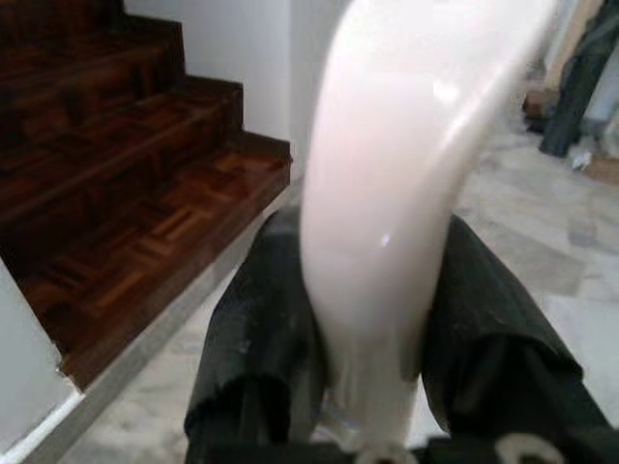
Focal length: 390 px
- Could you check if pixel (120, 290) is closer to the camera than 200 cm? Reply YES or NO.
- YES
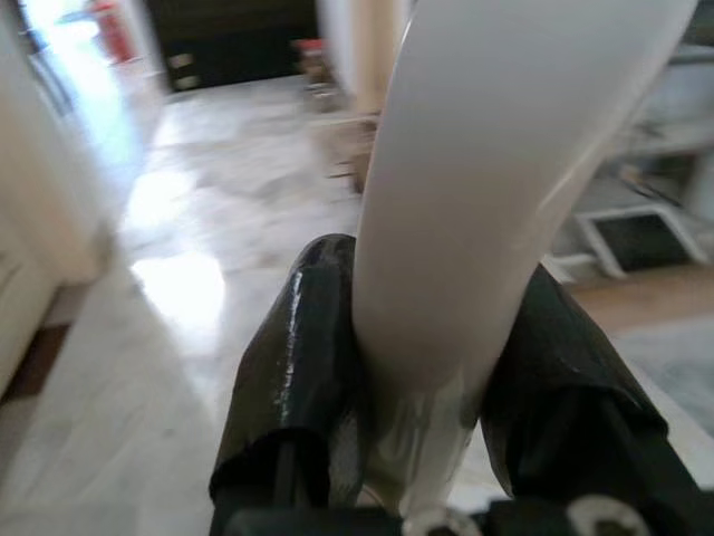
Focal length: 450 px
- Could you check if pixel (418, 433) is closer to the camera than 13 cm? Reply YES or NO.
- YES
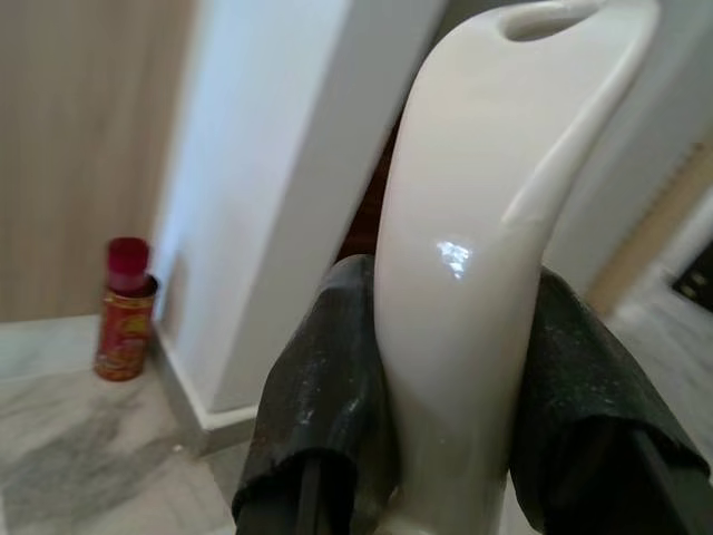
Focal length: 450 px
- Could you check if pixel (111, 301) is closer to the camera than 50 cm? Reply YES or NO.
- NO
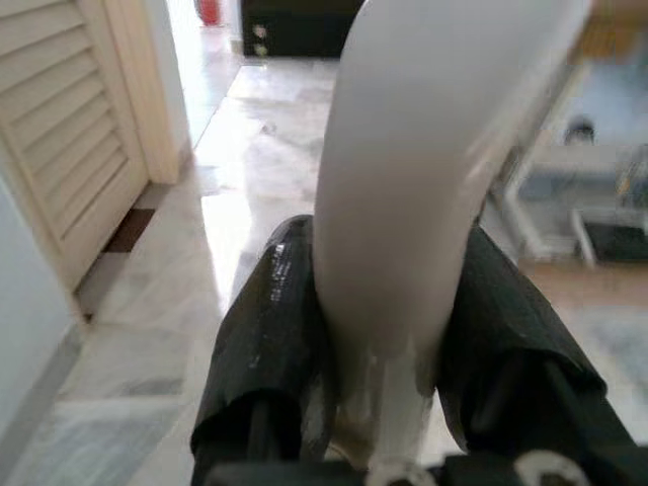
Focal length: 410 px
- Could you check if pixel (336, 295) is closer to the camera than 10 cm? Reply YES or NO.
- YES
